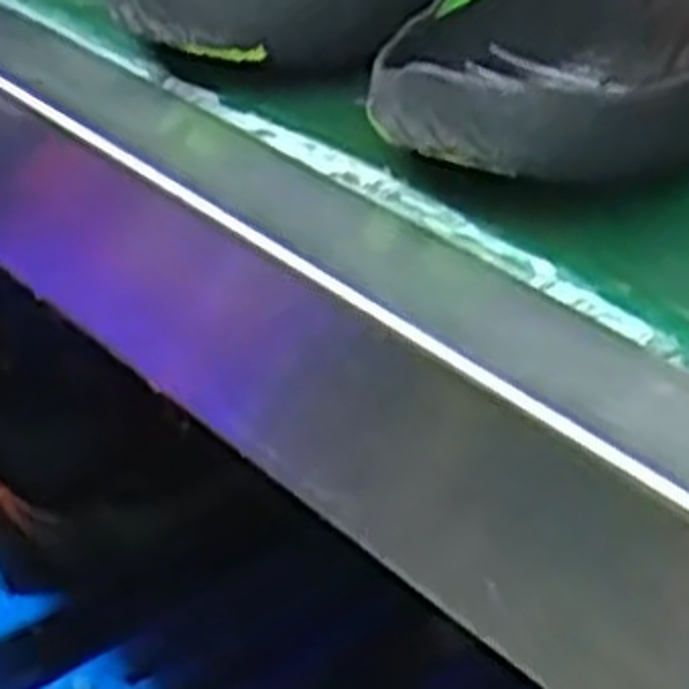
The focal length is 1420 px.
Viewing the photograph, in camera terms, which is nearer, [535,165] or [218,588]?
[535,165]

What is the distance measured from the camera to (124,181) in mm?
420

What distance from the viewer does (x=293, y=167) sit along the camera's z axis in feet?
1.430

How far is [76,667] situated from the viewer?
2.713 ft

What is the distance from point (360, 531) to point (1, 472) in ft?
1.683

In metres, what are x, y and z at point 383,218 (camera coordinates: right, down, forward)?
(0.011, -0.036, 0.409)

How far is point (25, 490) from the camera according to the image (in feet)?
2.799

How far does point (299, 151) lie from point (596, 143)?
10.7 centimetres

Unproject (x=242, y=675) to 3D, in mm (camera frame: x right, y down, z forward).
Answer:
(-56, 180, 795)

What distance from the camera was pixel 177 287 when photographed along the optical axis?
42.1 centimetres

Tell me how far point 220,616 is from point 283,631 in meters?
0.040

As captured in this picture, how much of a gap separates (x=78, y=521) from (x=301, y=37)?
0.471 metres

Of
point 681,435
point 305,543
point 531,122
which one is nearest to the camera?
point 681,435

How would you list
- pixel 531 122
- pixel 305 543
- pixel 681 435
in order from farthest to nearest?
pixel 305 543 → pixel 531 122 → pixel 681 435

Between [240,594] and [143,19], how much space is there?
44.2cm

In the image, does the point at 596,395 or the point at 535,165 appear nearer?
the point at 596,395

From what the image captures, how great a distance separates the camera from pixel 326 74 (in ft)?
1.481

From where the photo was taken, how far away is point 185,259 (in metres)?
0.412

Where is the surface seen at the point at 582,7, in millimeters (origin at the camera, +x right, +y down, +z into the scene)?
(81, -115, 481)

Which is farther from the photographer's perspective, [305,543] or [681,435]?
[305,543]

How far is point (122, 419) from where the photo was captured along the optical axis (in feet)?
2.775

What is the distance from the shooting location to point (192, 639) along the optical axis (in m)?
0.808
